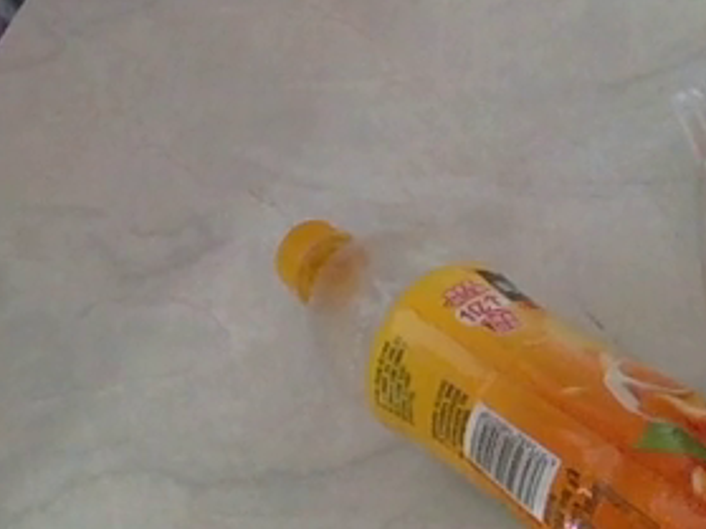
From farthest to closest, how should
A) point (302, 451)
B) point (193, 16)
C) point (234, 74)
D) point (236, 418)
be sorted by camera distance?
point (193, 16) > point (234, 74) > point (236, 418) > point (302, 451)

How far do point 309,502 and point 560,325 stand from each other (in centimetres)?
12.3

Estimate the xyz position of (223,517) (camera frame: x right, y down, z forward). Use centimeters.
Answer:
(-5.0, 9.7, 38.4)

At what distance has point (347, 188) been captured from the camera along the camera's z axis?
446mm

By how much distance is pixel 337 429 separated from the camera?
38.0 cm

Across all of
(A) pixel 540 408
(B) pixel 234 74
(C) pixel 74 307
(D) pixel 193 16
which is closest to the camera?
(A) pixel 540 408

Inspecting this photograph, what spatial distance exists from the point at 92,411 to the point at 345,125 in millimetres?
178

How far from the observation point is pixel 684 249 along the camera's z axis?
1.146 feet

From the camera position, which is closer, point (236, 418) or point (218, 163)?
point (236, 418)

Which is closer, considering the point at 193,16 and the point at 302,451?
the point at 302,451

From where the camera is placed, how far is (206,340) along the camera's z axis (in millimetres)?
440

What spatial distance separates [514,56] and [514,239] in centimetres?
9.7

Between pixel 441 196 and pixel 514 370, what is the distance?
0.144 m

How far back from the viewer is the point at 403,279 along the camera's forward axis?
33.2cm

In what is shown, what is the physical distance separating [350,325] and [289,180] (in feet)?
0.495

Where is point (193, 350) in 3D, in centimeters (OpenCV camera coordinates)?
(-7.1, 3.8, 44.1)

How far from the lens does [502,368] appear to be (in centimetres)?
28.8

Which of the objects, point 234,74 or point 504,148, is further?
point 234,74

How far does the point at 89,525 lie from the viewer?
0.416 m

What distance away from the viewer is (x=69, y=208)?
55.1cm

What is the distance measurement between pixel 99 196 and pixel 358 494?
0.853 ft

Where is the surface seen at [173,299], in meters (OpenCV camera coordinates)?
(-0.085, 0.017, 0.466)

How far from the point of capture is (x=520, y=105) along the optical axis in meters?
0.423
